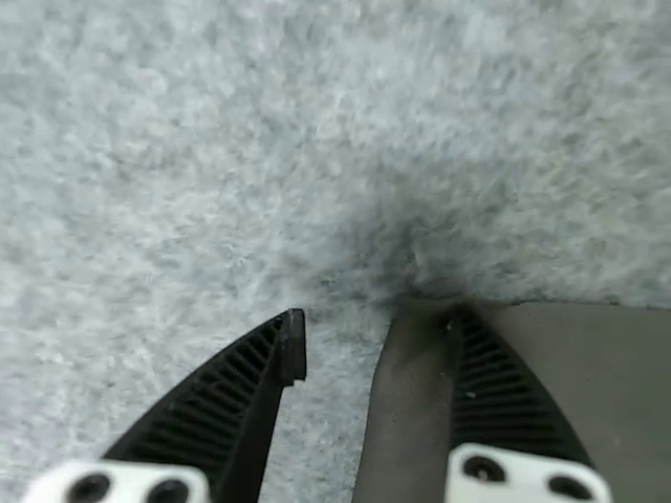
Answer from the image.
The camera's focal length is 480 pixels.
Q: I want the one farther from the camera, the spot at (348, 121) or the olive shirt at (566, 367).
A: the olive shirt at (566, 367)
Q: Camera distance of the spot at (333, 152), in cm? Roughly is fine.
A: ~10 cm
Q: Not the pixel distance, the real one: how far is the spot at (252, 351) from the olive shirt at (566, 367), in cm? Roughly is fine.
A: ~8 cm
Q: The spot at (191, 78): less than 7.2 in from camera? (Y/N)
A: Y
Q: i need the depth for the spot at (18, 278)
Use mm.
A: ~121 mm
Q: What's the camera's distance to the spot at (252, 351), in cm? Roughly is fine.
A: ~11 cm
